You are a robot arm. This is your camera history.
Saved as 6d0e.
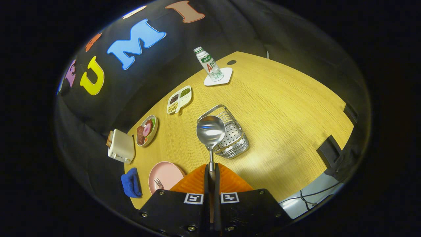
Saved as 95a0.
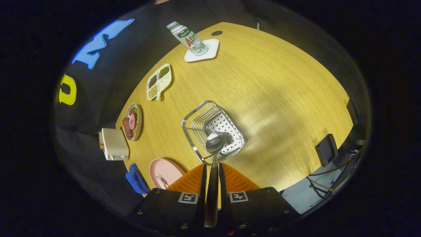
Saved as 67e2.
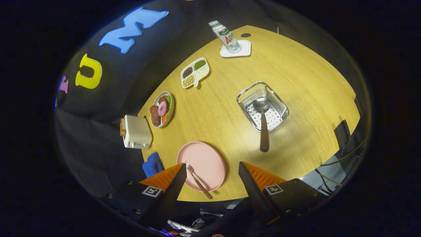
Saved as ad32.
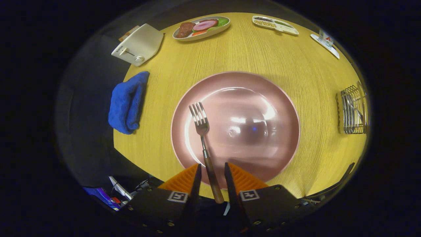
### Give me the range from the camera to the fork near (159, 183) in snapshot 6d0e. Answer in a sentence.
I'd say 28.4 cm.

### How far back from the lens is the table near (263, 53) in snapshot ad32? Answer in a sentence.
The table near (263, 53) in snapshot ad32 sits about 15.8 cm away.

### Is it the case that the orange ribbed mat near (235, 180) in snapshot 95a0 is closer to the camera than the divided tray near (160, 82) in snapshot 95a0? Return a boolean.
true

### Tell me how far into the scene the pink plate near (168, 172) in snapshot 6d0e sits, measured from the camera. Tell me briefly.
About 29.3 cm from the camera.

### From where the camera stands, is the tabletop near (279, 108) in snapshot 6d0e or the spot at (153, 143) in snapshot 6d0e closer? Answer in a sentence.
The tabletop near (279, 108) in snapshot 6d0e is in front.

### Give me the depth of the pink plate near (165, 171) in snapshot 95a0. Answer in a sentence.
The depth is 30.0 cm.

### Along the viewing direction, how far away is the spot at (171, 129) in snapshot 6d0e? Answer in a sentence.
The spot at (171, 129) in snapshot 6d0e sits about 42.9 cm away.

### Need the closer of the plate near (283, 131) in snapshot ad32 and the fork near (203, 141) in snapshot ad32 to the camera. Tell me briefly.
The plate, by the look of it.

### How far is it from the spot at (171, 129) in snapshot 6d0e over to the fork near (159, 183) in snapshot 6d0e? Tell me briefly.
Estimated: 25.3 cm.

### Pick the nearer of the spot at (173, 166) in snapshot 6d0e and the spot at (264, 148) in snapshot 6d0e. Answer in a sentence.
The spot at (264, 148) in snapshot 6d0e is closest.

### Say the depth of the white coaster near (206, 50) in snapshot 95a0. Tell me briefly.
32.6 cm.

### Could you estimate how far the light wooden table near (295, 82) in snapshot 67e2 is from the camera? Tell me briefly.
Approximately 23.2 cm.

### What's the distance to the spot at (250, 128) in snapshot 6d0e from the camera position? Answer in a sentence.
The spot at (250, 128) in snapshot 6d0e sits about 27.7 cm away.

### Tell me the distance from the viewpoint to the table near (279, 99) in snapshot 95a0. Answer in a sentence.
It's roughly 21.7 cm from the lens.

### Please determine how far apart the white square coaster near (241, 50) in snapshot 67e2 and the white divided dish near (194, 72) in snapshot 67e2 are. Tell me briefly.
About 24.2 cm.

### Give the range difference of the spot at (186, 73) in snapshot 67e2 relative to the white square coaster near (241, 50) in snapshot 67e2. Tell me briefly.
Around 12.3 cm, I think.

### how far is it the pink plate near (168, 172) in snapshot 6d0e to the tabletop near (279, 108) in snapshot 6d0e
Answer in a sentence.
I'd say 41.2 cm.

